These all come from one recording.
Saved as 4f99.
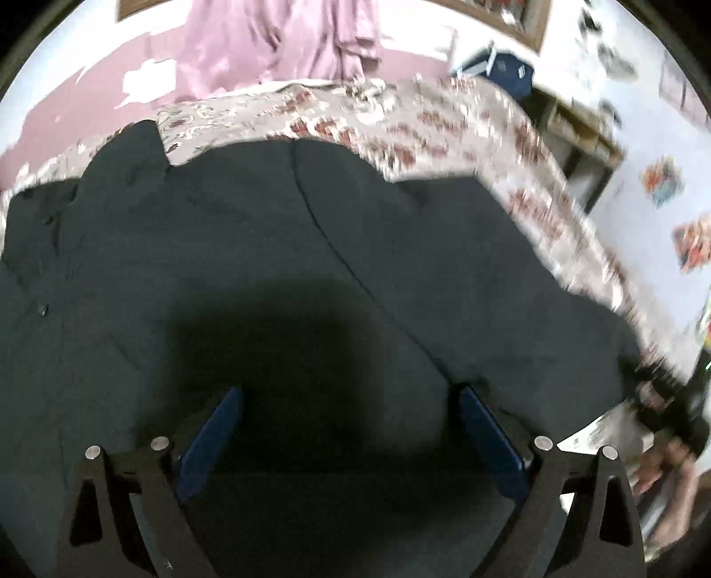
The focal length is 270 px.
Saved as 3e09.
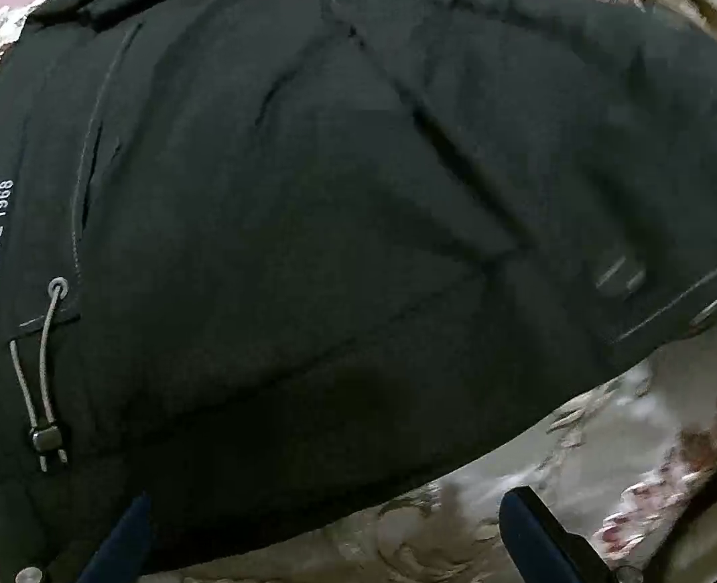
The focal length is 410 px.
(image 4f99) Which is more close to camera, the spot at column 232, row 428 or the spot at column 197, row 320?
The spot at column 232, row 428
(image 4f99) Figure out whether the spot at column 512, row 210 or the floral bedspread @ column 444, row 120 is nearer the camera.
The spot at column 512, row 210
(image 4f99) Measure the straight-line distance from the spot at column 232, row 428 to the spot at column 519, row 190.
641 mm
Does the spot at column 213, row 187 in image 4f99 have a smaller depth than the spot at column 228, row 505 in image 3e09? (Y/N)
N
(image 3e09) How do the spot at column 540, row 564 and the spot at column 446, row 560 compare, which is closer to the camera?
The spot at column 540, row 564
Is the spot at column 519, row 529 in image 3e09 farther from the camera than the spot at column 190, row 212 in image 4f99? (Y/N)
N
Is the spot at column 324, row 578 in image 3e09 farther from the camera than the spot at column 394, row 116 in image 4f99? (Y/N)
N
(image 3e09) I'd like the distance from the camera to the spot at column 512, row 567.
124 mm
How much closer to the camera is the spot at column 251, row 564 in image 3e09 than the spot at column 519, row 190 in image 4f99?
360 mm
